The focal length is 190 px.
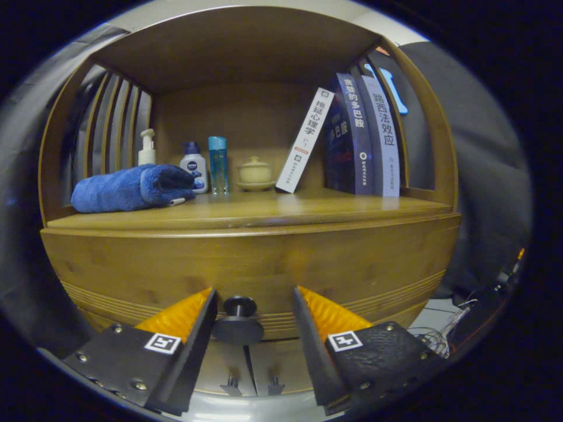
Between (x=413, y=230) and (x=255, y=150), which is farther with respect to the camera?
(x=255, y=150)

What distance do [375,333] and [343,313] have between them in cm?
3.5

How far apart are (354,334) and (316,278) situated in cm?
7.3

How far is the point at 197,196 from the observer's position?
13.40 inches

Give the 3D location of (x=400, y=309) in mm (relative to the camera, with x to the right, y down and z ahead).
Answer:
(146, 129, 165)

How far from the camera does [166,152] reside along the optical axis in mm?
451

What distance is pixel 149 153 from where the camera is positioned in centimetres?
33.6

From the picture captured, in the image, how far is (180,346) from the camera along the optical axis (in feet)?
0.187

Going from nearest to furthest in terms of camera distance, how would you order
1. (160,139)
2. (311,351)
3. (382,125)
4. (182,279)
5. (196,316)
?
1. (311,351)
2. (196,316)
3. (182,279)
4. (382,125)
5. (160,139)

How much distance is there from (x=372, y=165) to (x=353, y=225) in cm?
19.6

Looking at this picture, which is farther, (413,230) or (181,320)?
(413,230)

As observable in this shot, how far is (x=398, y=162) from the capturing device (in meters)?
0.255

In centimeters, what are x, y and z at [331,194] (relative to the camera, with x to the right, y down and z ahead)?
(8.0, -3.1, 29.9)

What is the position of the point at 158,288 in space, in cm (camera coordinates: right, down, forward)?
(-10.2, 7.5, 12.5)

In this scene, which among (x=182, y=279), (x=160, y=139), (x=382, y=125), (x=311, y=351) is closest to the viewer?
(x=311, y=351)

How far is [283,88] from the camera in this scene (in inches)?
18.28

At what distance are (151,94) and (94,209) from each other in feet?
1.491

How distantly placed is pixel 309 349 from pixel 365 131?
33.3cm

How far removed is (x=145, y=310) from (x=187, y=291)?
6.7 centimetres

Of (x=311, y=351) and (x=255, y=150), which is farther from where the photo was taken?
(x=255, y=150)

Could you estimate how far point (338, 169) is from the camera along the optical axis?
368mm

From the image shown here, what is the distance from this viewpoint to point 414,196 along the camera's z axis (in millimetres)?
243

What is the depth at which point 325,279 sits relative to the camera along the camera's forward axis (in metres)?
0.141
